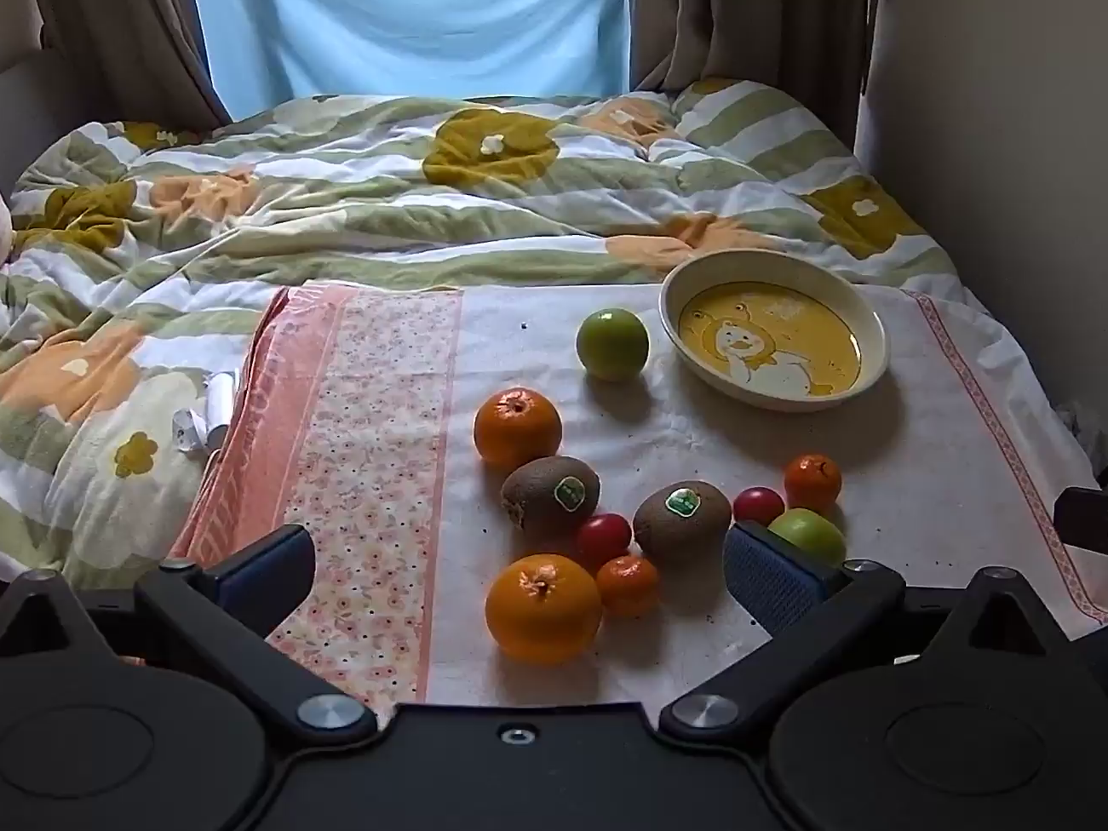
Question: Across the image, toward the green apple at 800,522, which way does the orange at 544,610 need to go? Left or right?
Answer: right

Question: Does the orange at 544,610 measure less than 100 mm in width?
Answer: Yes

